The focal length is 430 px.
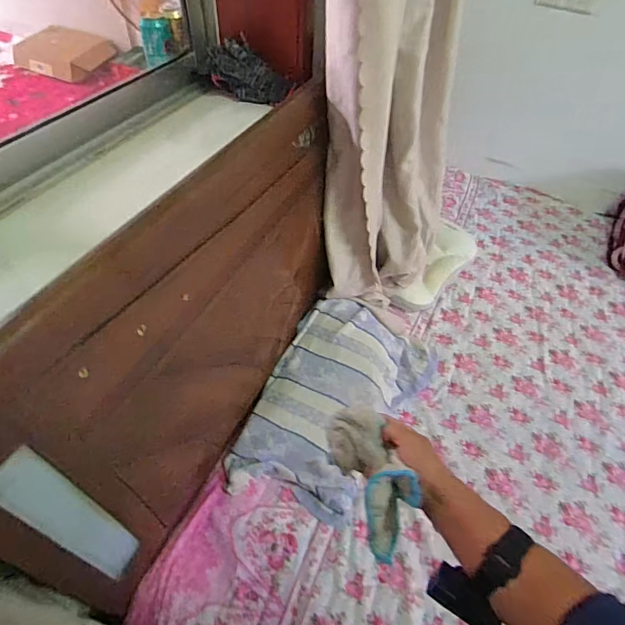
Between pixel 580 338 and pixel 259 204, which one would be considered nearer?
pixel 259 204

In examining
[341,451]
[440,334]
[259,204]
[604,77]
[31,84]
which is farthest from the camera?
[31,84]

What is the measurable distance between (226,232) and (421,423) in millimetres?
651

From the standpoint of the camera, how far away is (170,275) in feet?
2.159

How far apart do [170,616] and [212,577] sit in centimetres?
8.7

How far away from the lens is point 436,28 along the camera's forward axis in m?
0.841

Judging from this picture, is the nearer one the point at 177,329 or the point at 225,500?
the point at 177,329

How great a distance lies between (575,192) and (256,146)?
1.485 m

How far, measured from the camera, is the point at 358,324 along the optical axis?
3.525 feet

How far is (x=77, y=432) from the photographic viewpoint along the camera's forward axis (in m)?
0.565

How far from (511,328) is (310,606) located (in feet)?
2.972

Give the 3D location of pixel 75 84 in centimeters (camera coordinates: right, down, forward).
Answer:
(-100.6, -97.0, 183.8)

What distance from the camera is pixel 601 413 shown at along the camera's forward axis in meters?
1.119

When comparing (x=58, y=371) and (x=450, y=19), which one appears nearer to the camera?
(x=58, y=371)

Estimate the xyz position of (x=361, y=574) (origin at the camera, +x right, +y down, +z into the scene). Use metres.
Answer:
(0.095, 0.505, 0.832)

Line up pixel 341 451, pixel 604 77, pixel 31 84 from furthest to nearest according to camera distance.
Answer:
pixel 31 84 → pixel 604 77 → pixel 341 451

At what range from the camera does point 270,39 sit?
95.6cm

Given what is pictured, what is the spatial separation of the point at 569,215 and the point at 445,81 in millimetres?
929

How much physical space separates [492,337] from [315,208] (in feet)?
2.097

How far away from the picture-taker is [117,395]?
0.608 meters

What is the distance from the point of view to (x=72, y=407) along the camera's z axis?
55.1 cm

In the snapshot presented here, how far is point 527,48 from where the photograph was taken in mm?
1687

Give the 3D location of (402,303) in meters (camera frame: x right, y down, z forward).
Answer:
(0.257, -0.025, 1.231)
